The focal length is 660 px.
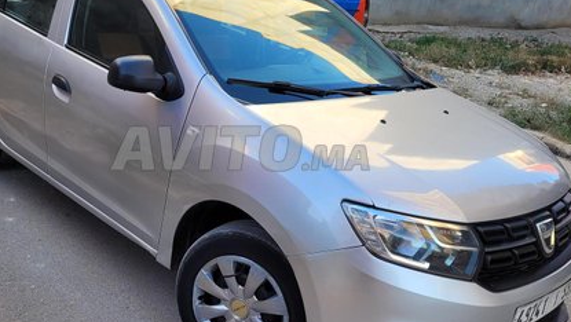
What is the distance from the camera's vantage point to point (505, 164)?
2.90m

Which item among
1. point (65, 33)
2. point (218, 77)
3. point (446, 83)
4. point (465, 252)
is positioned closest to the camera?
point (465, 252)

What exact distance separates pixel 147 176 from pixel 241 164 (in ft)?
2.13

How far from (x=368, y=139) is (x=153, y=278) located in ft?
5.16

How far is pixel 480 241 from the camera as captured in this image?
2.48 m

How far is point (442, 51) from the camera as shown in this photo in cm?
1199

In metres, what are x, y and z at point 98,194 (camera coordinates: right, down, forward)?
(-0.99, 0.18, 3.44)

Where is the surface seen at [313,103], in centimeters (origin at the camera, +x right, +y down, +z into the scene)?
(12, -26, 302)

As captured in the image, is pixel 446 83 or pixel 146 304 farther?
pixel 446 83

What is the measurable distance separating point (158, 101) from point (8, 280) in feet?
4.33

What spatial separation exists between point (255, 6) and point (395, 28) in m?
12.5

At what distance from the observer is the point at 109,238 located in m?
4.02

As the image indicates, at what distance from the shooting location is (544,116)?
8143 millimetres

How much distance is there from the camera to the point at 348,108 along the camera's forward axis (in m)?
3.06

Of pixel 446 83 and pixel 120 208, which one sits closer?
pixel 120 208

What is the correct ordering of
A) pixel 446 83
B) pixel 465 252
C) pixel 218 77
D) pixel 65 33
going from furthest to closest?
pixel 446 83 > pixel 65 33 > pixel 218 77 > pixel 465 252

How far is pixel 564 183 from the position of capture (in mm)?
3064

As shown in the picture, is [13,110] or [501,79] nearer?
[13,110]

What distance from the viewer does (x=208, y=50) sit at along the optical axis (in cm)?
312

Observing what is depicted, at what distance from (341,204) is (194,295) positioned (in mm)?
891

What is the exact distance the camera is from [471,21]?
17.7 m

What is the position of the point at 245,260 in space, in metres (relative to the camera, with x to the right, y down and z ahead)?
(-0.16, 0.41, 2.70)

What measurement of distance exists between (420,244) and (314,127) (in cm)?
66
